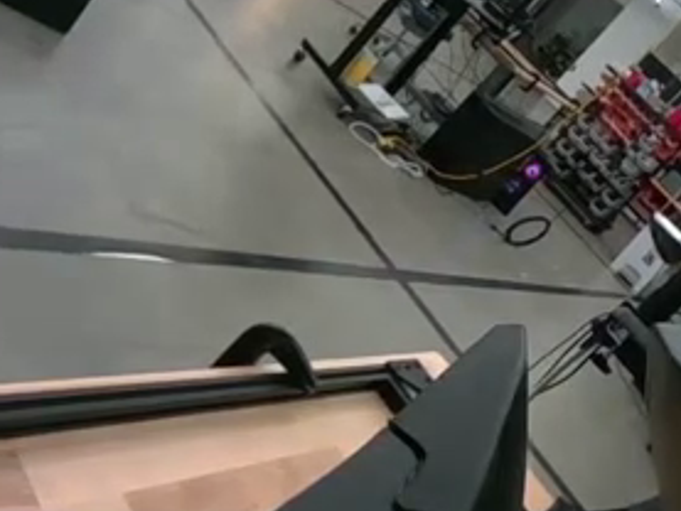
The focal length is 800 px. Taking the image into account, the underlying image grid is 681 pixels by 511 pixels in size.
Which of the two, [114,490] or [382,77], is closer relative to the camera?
[114,490]

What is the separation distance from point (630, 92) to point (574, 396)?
221.2 cm

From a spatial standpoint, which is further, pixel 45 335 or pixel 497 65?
pixel 497 65

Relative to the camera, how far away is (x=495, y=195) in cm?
499.4

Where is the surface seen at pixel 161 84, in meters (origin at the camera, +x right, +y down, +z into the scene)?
(-0.706, -0.702, 3.455)

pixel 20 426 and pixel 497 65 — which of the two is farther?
pixel 497 65

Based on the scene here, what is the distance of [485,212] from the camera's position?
5.030m

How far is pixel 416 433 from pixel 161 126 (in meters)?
3.213

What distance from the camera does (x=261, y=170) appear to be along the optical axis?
3.462 meters

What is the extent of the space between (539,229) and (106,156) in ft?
10.534

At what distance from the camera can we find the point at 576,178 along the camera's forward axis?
198.48 inches

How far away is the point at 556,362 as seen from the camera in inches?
56.19

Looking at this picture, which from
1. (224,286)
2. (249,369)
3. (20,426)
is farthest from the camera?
(224,286)

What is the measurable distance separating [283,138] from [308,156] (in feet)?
0.450

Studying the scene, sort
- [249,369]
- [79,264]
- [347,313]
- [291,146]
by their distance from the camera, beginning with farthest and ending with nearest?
1. [291,146]
2. [347,313]
3. [79,264]
4. [249,369]

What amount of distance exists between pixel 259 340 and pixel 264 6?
4789 millimetres

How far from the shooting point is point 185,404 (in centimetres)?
65.4

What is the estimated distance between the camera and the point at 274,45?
189.13 inches

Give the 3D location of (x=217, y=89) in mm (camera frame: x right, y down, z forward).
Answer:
(-533, -756, 3783)

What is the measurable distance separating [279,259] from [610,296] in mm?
2947

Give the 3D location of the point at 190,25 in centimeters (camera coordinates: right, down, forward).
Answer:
(-72.5, -115.7, 419.5)

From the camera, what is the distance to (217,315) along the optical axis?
2509 mm

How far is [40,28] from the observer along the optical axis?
10.401 ft
